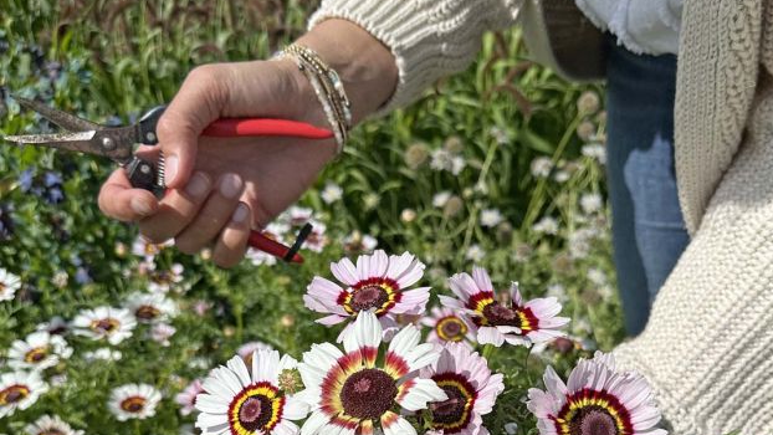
### What's the distance from my viewpoint to the beaded bracelet @ x=323, y=90 (cm)? Round it.
82

### Distance of pixel x=407, y=6 from camera < 40 cm? (Y/N)
N

### how far away is pixel x=144, y=209 from the camera in this shot
Use cm. Round it.
75

### What's the camera depth reading for pixel x=742, y=189 (cm)? Round it.
73

